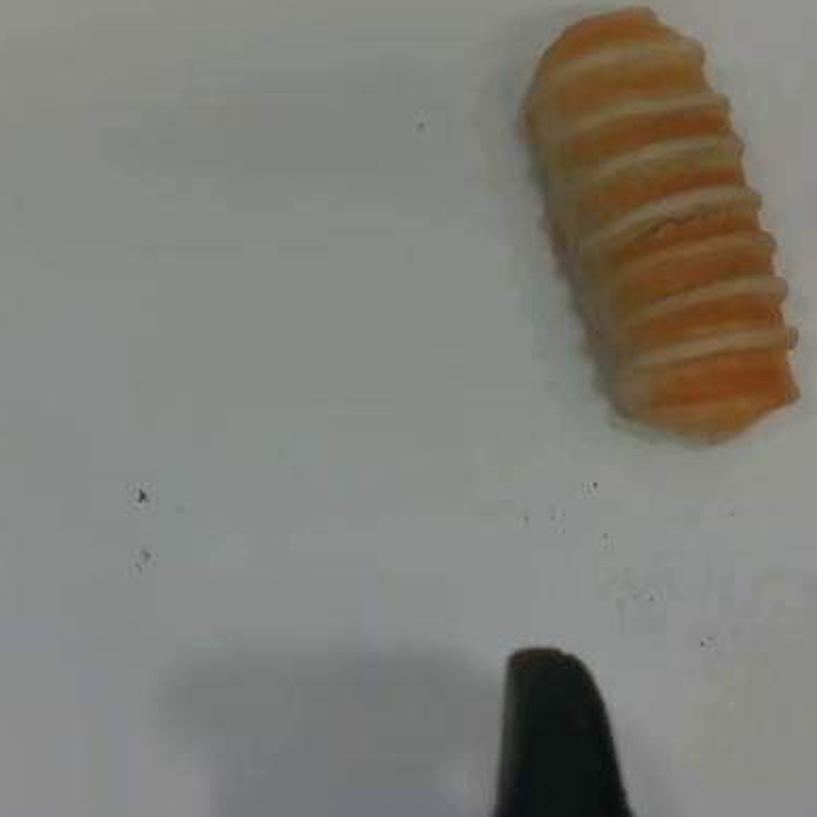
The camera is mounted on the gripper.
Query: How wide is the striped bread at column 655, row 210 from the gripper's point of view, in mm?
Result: Around 64 mm.
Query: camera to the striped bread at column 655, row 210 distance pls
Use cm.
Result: Around 41.4 cm.
